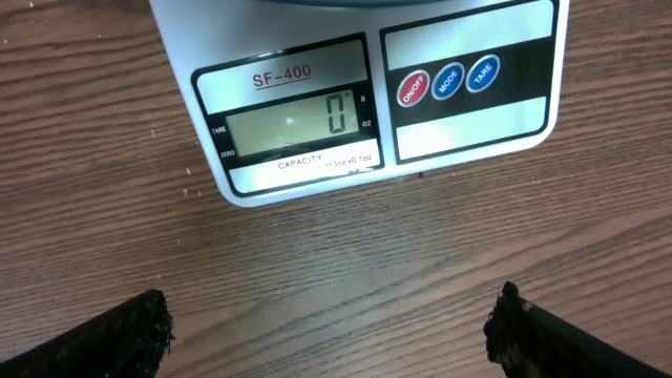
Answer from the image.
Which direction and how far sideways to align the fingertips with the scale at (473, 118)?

5.9 centimetres to the right

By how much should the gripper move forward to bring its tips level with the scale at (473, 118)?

7.3 centimetres

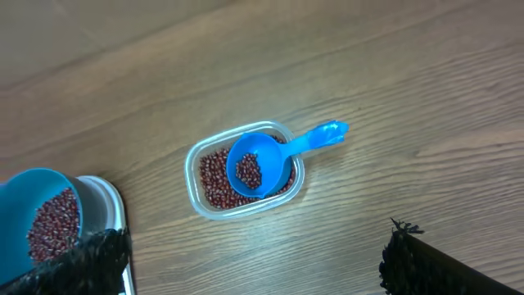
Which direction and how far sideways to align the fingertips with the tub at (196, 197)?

8.8 centimetres to the left

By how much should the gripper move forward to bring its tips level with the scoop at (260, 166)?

28.1 centimetres

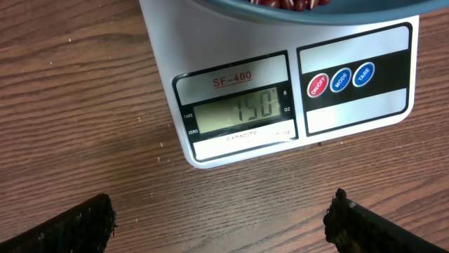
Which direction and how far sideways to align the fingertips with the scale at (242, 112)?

1.1 centimetres to the right

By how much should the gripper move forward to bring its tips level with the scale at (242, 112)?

5.9 centimetres

